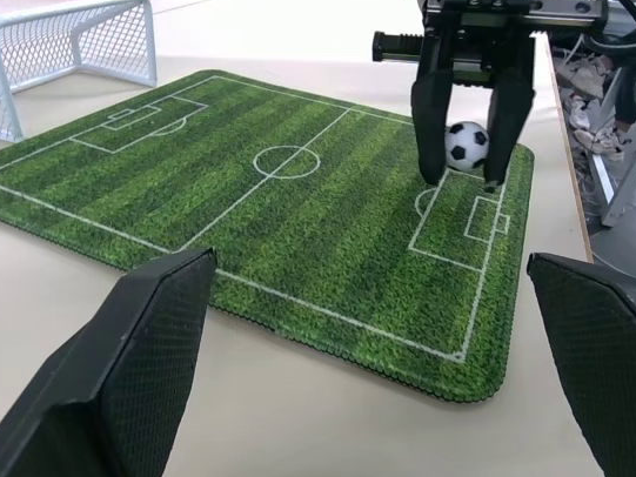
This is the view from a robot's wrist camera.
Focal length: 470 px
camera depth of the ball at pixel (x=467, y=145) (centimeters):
21.9
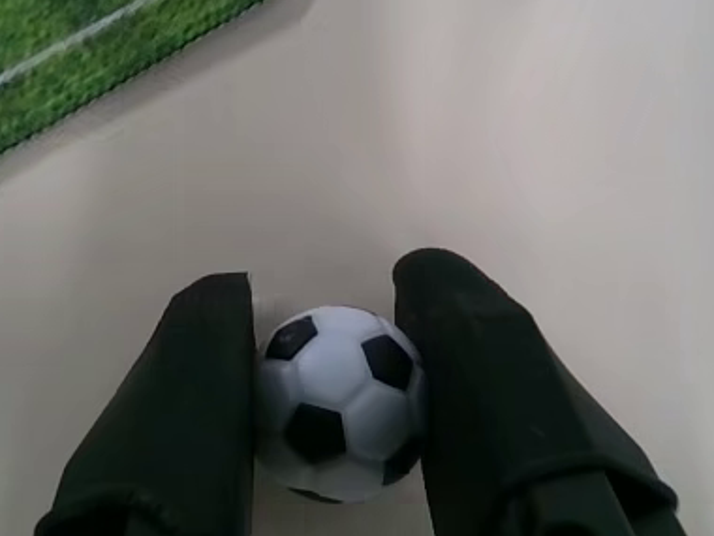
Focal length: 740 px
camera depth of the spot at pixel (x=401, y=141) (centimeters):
12.1
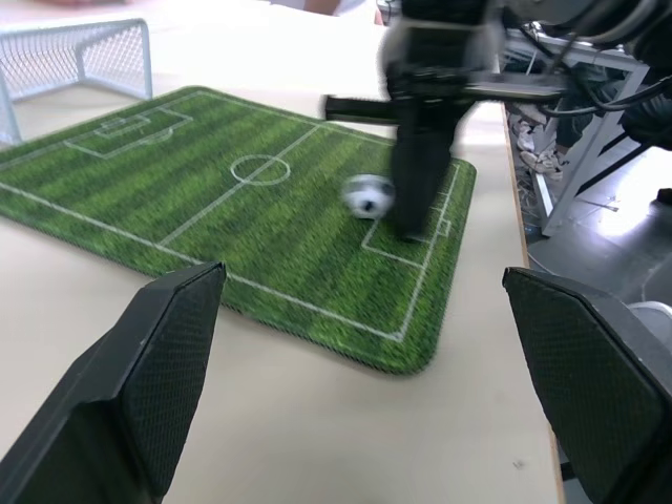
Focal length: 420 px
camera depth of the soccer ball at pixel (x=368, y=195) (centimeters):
22.3
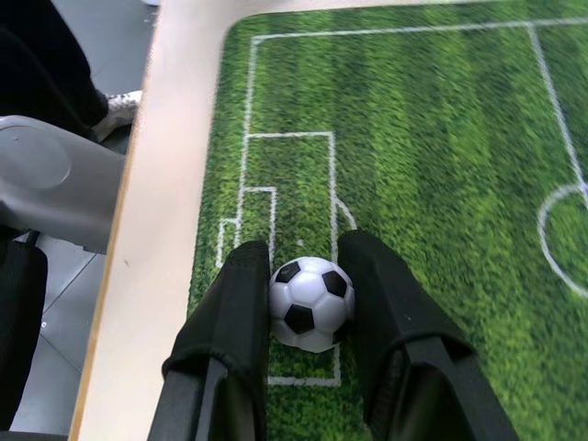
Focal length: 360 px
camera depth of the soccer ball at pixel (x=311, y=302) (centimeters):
7.8
